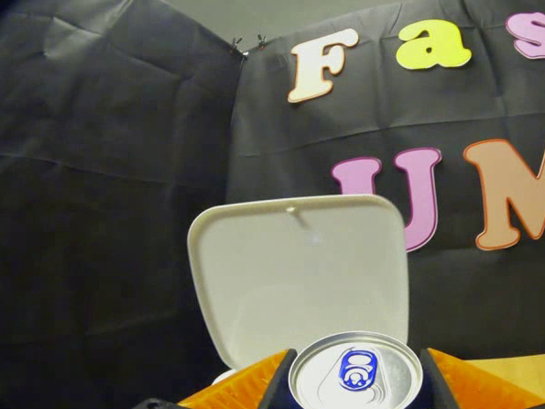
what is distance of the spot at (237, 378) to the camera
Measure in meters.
Roughly 0.107 meters from the viewpoint.
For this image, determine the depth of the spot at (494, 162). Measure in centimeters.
Somewhere near 53.3 centimeters.
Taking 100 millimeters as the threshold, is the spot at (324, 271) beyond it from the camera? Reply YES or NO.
YES
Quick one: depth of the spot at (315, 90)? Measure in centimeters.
It's 88.4 centimeters away.
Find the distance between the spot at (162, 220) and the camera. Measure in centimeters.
Somewhere near 73.1 centimeters.
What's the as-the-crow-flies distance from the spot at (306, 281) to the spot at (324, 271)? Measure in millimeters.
I get 20 millimeters.
